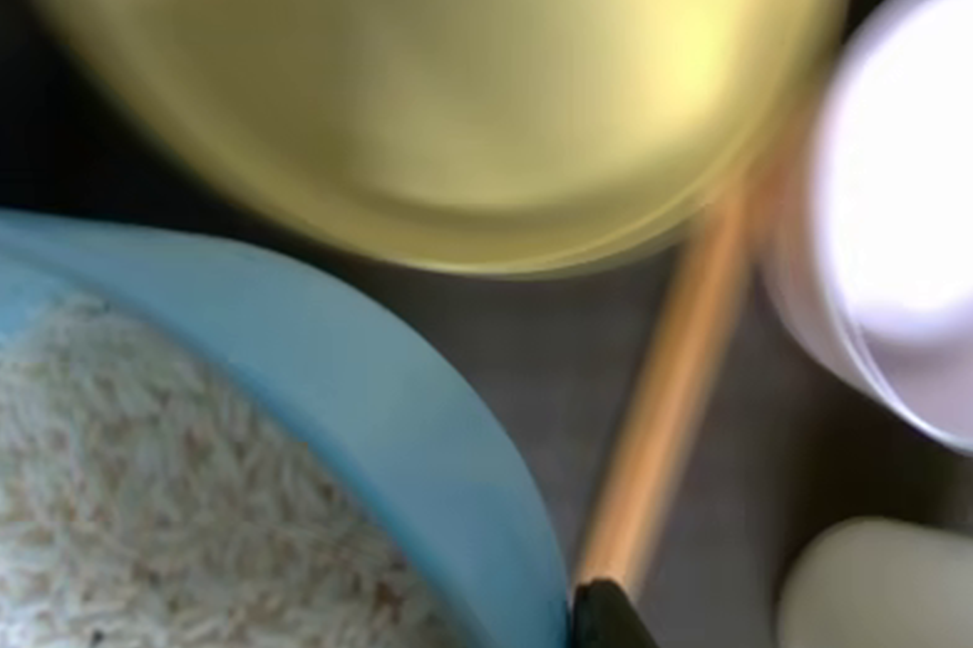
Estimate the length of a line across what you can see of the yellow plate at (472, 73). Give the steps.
Physical size ≈ 16.8 cm
Opposite edges: (103, 79), (807, 79)
Size in the image = 807 - 103 = 704 px
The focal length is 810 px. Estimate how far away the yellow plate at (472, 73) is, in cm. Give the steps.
Distance from the camera = focal length * physical size / size in the image = 810 * 16.8 / 704 = 19.3 cm
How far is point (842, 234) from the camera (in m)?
0.236
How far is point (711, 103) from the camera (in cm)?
21.5
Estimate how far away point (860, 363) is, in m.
0.189
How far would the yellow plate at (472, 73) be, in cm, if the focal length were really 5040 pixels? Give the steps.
Distance from the camera = focal length * physical size / size in the image = 5040 * 16.8 / 704 = 120.3 cm
